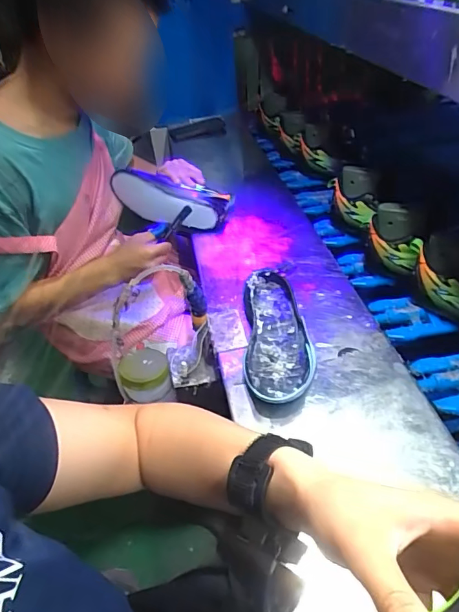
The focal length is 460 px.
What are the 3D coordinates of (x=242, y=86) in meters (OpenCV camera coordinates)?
(0.040, -0.693, 1.437)

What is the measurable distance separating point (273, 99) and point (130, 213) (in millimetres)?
641

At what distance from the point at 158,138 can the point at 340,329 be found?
1050 mm

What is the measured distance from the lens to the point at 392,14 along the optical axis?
0.54 meters

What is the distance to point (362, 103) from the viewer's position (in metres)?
1.62

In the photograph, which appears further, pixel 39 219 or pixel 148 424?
pixel 39 219

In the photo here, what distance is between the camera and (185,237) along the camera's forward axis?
114.8 centimetres

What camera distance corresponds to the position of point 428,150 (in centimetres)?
118.8

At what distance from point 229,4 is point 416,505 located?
1.44 metres

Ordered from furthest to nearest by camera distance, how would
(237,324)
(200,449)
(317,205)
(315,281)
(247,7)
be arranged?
(247,7), (317,205), (315,281), (237,324), (200,449)

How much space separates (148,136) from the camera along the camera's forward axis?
4.841ft

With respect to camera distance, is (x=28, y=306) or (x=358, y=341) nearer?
(x=358, y=341)

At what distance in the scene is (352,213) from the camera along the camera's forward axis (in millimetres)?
898

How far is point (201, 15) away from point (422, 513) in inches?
59.47

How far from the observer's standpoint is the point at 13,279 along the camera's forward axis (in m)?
0.74

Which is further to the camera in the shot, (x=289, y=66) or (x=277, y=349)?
(x=289, y=66)

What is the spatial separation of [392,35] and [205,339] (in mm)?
477

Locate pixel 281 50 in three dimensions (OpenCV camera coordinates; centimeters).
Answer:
(14.7, -72.0, 128.5)

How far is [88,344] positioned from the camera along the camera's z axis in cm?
89.6

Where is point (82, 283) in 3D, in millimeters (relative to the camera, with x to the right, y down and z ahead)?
(-256, -40, 791)

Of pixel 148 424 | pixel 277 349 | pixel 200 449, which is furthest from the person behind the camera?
pixel 277 349

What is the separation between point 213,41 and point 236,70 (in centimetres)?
10.8

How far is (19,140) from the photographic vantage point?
677 millimetres
